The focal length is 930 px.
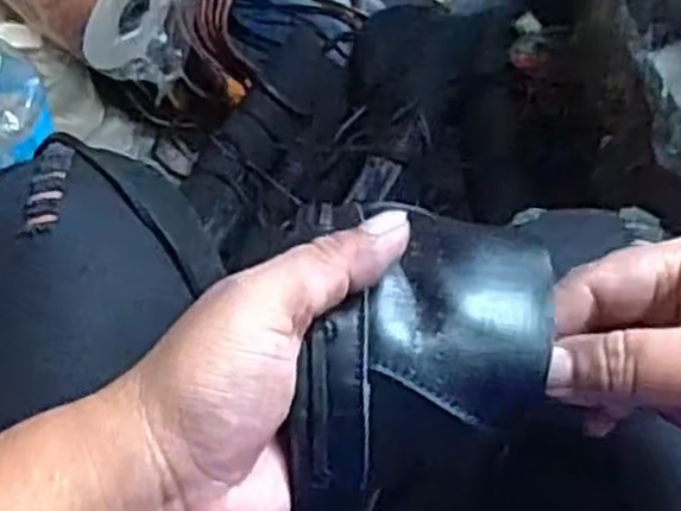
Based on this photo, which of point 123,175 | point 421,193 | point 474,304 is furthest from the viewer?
point 421,193

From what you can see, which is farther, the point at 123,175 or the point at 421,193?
the point at 421,193

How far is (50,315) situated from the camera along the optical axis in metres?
0.339

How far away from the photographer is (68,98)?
0.790 metres

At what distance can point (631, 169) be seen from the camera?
60.3 cm

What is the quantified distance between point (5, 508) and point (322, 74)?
2.120 feet

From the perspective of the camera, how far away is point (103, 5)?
2.261ft

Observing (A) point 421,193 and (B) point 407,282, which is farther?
(A) point 421,193

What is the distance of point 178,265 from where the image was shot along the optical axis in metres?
0.375

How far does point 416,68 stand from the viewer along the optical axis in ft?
2.640

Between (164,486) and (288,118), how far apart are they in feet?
1.874

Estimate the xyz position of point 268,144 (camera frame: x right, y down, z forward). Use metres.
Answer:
(-0.062, -0.093, 0.785)

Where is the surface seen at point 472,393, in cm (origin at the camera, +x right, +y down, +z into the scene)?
(4.1, 4.4, 30.2)

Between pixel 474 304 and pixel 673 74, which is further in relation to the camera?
pixel 673 74

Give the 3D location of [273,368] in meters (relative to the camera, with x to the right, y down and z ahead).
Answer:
(-0.020, 0.033, 0.273)

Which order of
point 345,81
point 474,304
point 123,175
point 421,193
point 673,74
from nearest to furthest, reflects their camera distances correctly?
point 474,304
point 123,175
point 673,74
point 421,193
point 345,81

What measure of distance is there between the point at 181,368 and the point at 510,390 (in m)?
0.105

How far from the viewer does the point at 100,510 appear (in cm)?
25.4

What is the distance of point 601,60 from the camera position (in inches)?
24.28

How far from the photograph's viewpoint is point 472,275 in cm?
31.2

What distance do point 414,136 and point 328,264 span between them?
45.8 cm

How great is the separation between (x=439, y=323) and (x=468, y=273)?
0.021m

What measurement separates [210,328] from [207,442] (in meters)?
0.033
